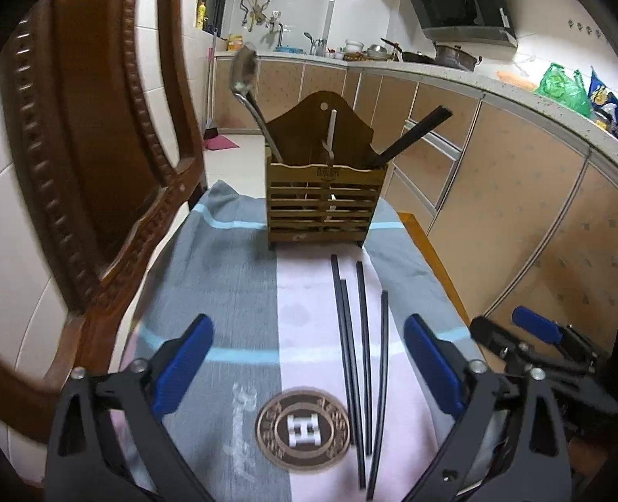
Depth of the point at (340,402) from the viewer? Tell me briefly.
Answer: It's 188mm away.
Depth of the metal spoon at (244,80) from the viewer? Tell me briefly.
Answer: It's 207mm away.
Depth of the slatted wooden utensil holder at (326,204) from the viewer? Tell me briefly.
Answer: It's 292mm away.
Depth of the round logo at (303,427) from the viewer? Tell me briefly.
Answer: It's 168mm away.
Depth of the point at (380,245) from the viewer? Tell me briefly.
Answer: It's 352mm away.
Depth of the point at (276,101) from the viewer? Tell me briefly.
Answer: It's 1823mm away.
Where along the depth axis is the point at (344,156), counting from the camera? Tell me briefly.
Answer: 306mm from the camera.
Depth reading at the point at (287,51)? Tell me briefly.
Answer: Close to 1585mm.
